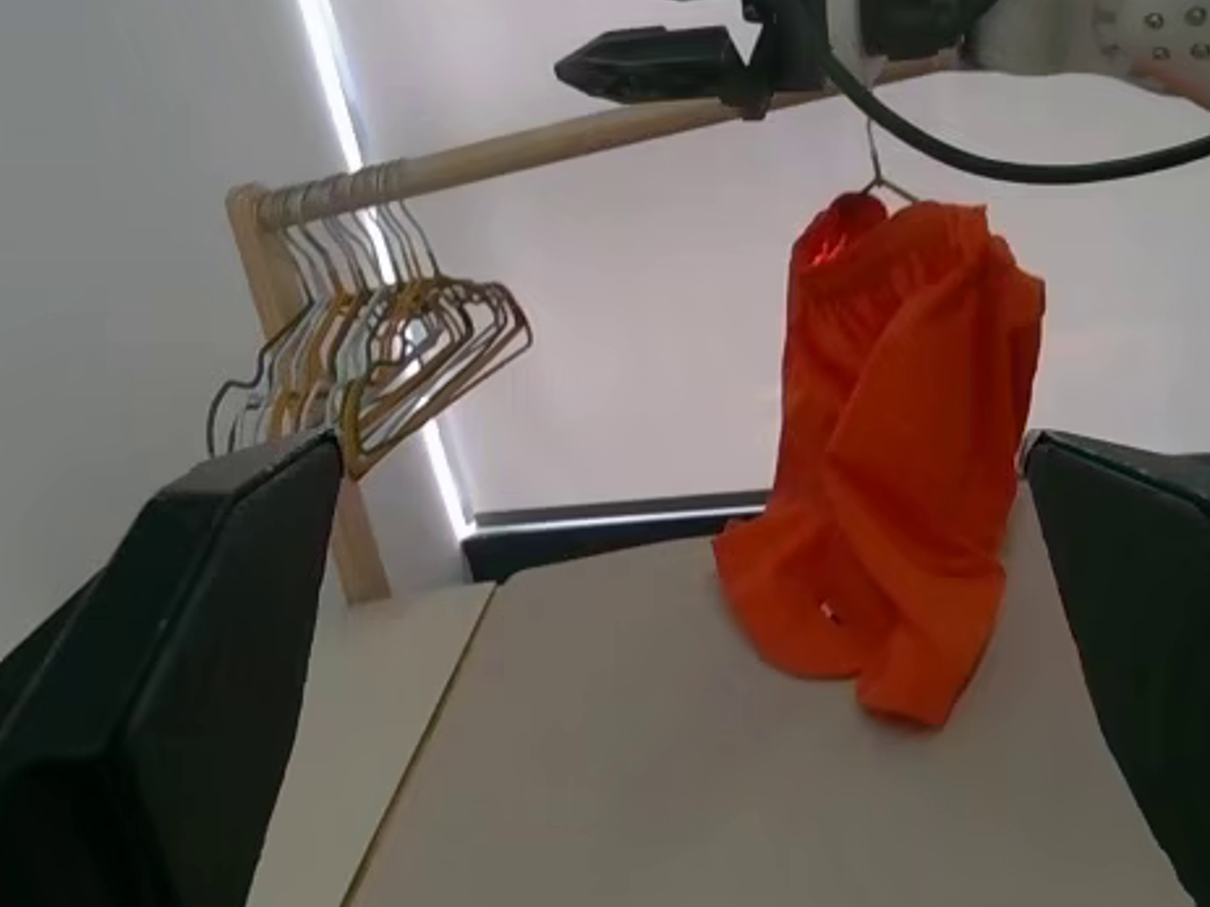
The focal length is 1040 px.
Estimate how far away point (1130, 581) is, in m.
0.09
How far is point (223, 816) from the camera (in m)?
0.07
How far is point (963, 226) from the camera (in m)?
0.63
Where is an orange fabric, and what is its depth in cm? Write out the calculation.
Location: (863, 578)
Endpoints: (830, 678), (953, 208)
Apparent size = sqrt((953 - 830)^2 + (678 - 208)^2) = 486 px
Physical size ≈ 29.9 cm
Depth = focal length * physical size / apparent size = 1040 * 29.9 / 486 = 64.0 cm
